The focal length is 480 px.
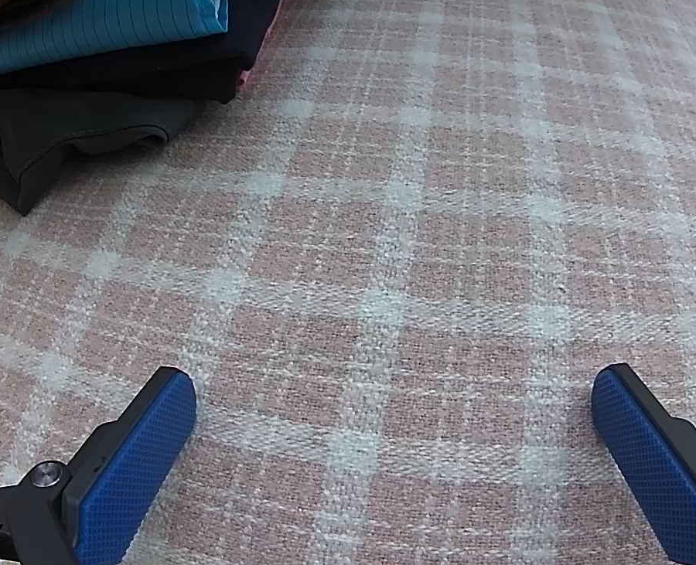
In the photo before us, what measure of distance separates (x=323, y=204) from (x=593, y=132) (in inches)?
4.07

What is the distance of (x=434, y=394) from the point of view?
111 mm

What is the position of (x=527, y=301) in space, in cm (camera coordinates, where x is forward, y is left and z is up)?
(12.1, -4.8, -0.6)

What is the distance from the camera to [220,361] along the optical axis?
0.119 m

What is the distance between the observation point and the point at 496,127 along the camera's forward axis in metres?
0.156

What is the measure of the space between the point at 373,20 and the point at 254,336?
164 mm

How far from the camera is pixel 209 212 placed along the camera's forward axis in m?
0.146

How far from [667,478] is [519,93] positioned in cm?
14.9

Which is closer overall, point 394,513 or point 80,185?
point 394,513

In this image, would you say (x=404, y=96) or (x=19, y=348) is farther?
(x=404, y=96)

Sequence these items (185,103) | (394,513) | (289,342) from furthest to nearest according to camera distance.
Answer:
(185,103) → (289,342) → (394,513)

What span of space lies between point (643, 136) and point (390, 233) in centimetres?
10.9

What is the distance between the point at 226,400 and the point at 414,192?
82 mm

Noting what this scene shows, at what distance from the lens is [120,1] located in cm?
12.0

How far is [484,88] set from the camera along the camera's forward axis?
169mm

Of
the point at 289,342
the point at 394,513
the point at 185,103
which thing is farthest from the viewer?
the point at 185,103

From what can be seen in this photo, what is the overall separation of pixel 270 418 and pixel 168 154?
0.105 metres

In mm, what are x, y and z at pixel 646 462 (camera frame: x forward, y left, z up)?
(75, -57, -38)

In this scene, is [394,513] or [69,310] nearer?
[394,513]

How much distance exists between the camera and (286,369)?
117 millimetres

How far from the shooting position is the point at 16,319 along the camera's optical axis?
5.12 inches

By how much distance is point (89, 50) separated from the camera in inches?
5.21

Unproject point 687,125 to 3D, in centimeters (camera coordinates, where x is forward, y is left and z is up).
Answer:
(15.3, -14.1, 6.2)
